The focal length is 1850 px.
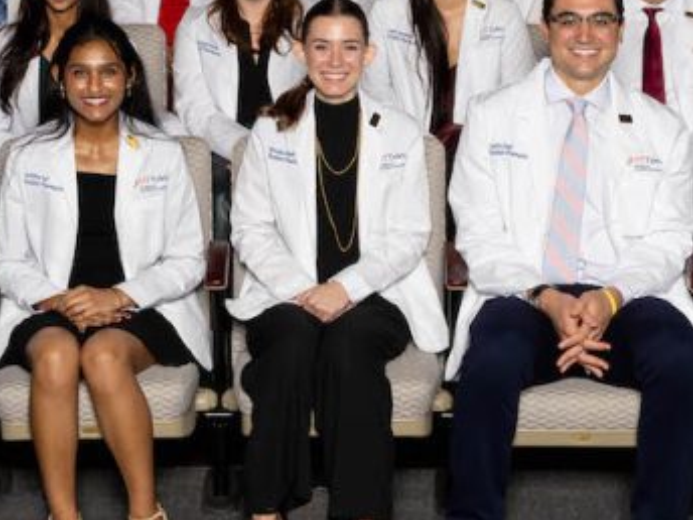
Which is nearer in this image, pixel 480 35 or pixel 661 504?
pixel 661 504

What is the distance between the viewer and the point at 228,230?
4.14 m

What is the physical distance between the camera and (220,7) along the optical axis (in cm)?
440

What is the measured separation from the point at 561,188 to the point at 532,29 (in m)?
0.97

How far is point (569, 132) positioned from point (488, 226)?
0.26 m

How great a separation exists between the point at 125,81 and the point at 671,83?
1.38m

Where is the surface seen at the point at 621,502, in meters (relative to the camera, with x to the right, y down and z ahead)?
(0.57, 0.50, 3.82)

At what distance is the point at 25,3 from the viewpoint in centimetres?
437

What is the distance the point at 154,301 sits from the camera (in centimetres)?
361

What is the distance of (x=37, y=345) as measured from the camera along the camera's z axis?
3.44 meters

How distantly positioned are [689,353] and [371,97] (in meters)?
0.89

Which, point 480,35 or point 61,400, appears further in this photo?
point 480,35

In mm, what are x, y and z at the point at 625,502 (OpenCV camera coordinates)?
(576, 501, 3821)

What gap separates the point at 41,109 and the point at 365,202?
3.17 ft

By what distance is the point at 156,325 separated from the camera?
3607mm

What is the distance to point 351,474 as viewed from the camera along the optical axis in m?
3.43

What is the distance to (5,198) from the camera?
375 centimetres

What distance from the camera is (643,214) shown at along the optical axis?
373cm

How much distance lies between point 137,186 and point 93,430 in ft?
1.72

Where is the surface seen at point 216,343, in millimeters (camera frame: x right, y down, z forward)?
(-259, 167, 3688)

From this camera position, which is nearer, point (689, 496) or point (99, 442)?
point (689, 496)
